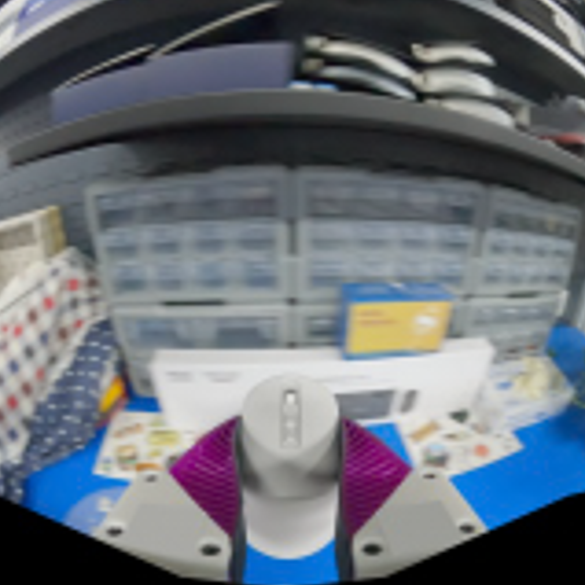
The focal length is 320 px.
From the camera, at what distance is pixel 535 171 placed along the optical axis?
52.7 centimetres

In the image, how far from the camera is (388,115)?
22.7 centimetres

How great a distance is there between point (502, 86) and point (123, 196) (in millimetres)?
751

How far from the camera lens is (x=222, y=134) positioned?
49.1 centimetres

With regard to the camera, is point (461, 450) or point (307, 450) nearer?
point (307, 450)

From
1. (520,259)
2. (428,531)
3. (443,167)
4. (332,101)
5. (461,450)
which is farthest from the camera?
(443,167)

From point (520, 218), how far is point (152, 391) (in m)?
0.696

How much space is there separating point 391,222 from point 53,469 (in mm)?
649

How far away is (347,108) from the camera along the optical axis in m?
0.224

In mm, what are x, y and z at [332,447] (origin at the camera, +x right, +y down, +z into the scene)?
(18, 67, 127)

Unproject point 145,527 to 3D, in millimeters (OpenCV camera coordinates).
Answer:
(-40, 64, 63)

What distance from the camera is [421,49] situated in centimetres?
28.3

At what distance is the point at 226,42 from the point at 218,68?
0.066 metres

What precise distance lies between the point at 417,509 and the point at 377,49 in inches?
16.15

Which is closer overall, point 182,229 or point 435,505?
point 435,505

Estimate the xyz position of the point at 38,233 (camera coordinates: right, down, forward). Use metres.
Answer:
(-0.469, -0.112, 0.448)

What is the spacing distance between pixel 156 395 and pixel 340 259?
395mm

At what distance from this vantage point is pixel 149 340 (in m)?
0.471

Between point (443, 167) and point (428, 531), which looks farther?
point (443, 167)

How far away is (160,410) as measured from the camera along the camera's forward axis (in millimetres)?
509

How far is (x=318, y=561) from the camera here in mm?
279

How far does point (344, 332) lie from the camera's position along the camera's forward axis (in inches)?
16.57

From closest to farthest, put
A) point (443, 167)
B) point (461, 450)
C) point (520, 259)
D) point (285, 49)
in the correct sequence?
point (285, 49), point (461, 450), point (520, 259), point (443, 167)
